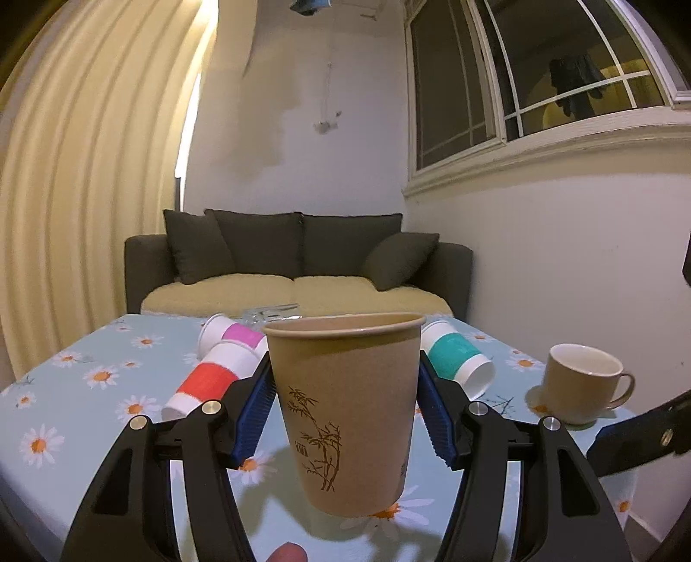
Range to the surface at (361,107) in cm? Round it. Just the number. 140
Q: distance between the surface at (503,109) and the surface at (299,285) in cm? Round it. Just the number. 108
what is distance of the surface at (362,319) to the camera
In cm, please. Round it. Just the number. 14
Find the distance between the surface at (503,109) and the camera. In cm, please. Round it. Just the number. 69
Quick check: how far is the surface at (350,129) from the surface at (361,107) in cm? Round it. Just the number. 19
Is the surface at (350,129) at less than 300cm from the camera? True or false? True.
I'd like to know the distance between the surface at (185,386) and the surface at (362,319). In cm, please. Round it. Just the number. 15
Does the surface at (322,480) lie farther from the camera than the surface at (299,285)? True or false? False.
